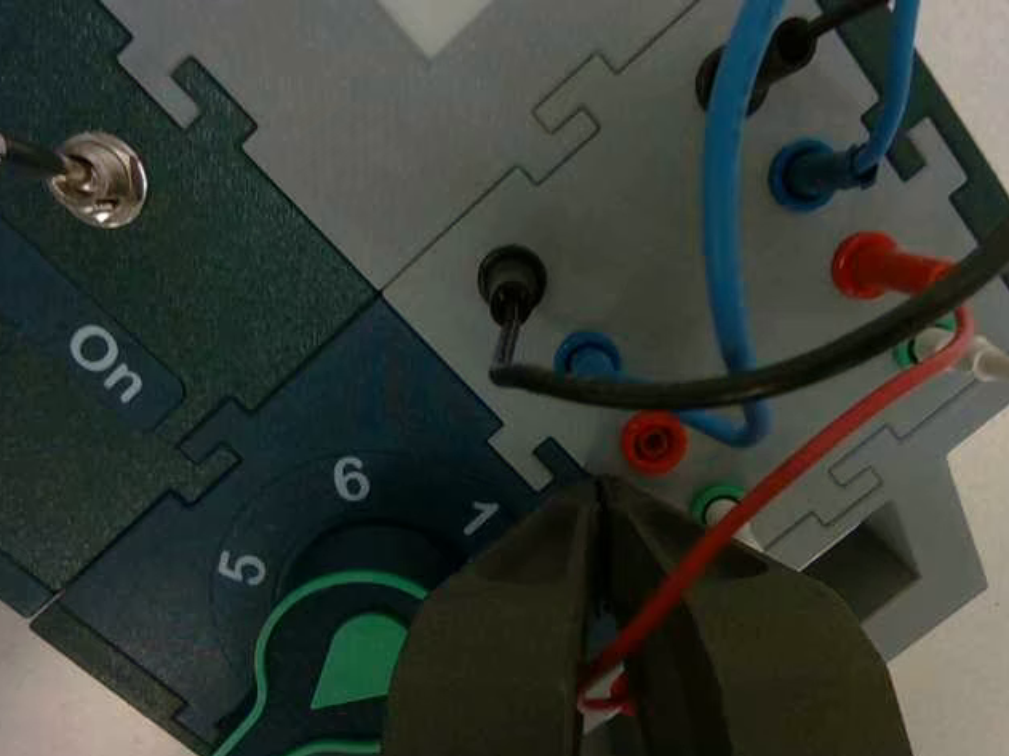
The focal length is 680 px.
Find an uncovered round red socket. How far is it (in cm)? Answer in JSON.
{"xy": [654, 441], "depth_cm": 14.6}
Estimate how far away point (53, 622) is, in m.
0.149
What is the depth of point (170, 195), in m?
0.128
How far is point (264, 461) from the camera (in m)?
0.142
